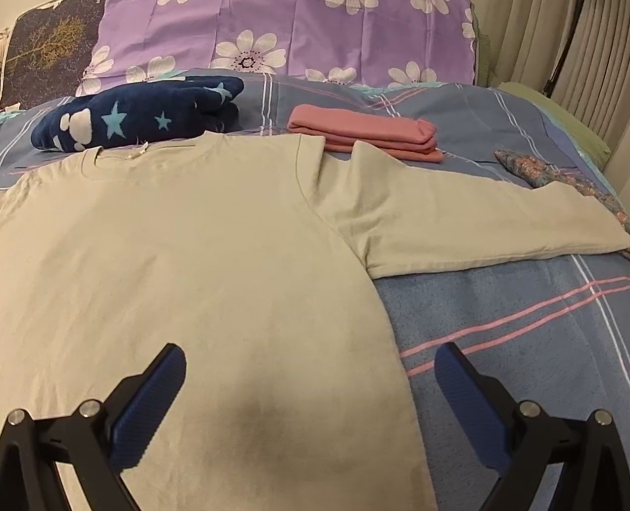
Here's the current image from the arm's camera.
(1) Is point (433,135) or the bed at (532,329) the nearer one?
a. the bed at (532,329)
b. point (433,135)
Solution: a
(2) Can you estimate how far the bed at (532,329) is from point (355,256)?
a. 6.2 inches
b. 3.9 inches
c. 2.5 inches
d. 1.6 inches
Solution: a
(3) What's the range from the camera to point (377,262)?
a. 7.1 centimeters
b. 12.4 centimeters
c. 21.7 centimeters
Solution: c
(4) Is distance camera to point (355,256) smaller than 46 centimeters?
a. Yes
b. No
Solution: a
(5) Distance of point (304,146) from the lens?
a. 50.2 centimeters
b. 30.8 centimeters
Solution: b
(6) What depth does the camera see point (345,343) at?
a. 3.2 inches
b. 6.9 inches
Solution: b
